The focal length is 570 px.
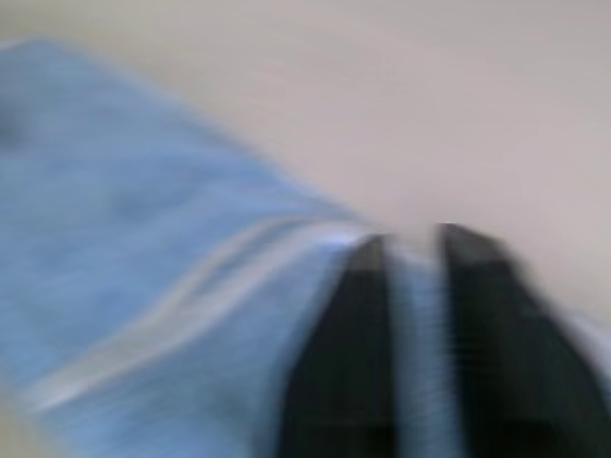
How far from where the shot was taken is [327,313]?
7.7 centimetres

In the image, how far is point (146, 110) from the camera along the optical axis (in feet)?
0.867

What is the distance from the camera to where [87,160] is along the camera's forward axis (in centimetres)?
23.8

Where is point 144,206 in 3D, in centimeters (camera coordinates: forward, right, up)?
(21.9, -6.0, 0.8)

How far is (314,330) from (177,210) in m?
0.152

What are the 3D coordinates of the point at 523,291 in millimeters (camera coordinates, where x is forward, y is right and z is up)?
(76, 30, -9)

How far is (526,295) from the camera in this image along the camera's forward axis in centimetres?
7.6

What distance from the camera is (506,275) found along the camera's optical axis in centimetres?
7.8

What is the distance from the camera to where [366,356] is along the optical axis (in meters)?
0.068

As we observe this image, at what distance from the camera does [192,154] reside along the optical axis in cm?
24.0

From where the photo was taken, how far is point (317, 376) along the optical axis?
6.8 centimetres

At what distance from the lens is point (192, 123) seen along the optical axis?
0.259 metres

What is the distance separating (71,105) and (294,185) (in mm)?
112

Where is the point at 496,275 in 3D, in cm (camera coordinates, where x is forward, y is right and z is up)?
(7.8, 2.7, -0.7)
